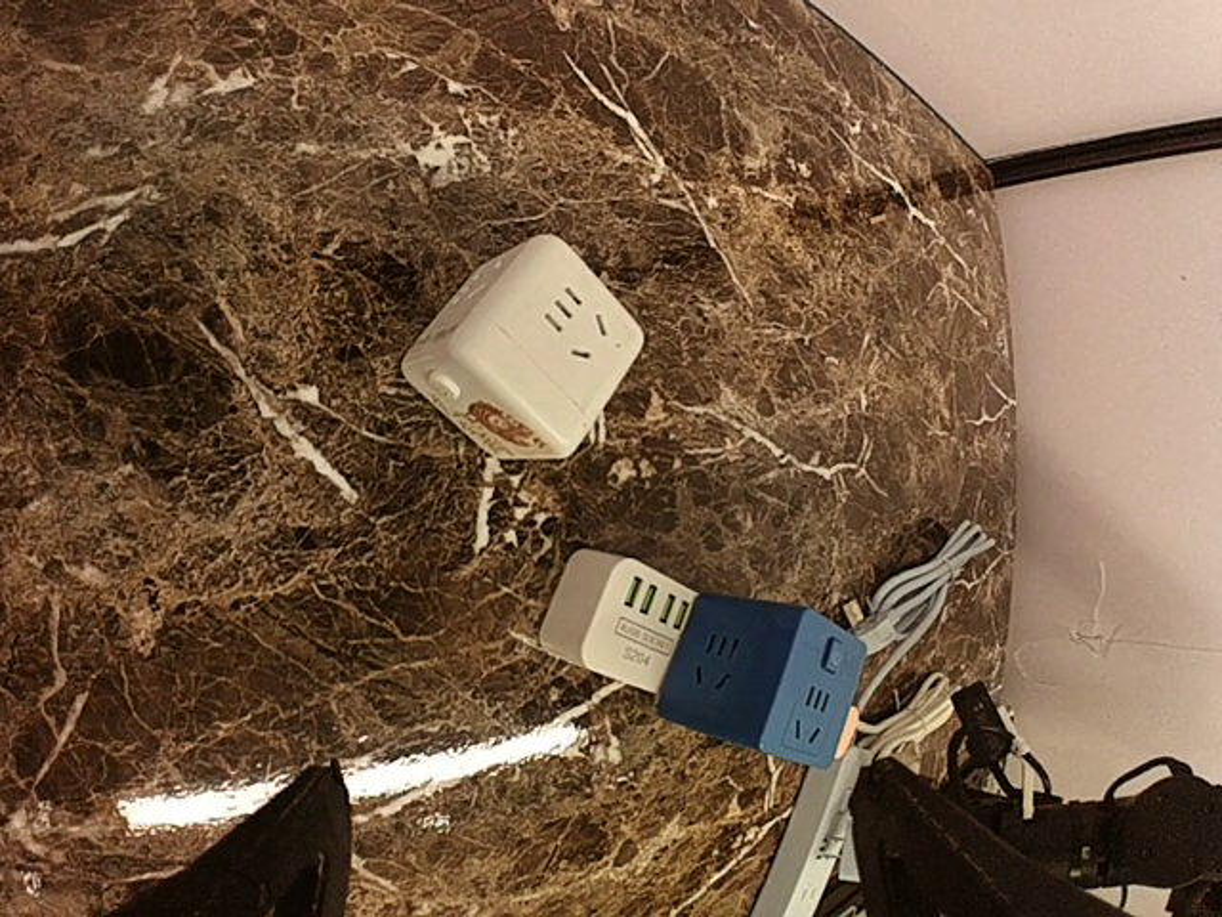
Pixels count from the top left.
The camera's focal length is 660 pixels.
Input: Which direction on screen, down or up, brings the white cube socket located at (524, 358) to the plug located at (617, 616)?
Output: down
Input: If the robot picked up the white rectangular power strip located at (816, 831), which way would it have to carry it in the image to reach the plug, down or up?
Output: up
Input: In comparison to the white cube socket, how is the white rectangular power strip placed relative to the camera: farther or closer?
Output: farther
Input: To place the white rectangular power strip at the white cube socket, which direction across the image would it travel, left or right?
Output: left
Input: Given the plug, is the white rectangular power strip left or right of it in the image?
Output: right
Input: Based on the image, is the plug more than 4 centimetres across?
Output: yes
